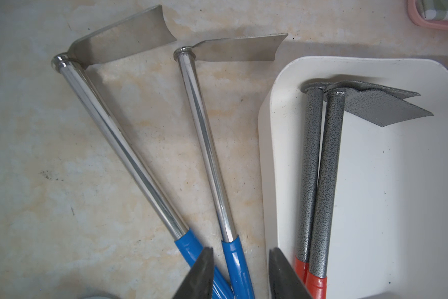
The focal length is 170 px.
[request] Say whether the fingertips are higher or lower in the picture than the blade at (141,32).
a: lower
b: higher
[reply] a
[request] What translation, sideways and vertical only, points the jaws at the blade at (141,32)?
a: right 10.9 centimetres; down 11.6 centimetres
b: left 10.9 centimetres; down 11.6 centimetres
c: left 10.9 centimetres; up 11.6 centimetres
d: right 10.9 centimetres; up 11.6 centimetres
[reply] c
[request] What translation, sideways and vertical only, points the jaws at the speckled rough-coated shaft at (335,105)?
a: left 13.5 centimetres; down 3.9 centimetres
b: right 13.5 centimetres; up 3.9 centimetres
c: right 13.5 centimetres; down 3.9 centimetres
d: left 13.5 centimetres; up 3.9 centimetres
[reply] b
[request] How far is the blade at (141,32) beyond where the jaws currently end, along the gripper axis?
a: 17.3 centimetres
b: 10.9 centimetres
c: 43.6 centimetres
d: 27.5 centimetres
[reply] a
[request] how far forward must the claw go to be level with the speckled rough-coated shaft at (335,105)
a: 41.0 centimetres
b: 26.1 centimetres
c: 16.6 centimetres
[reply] c
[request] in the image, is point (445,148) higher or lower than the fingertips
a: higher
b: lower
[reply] a
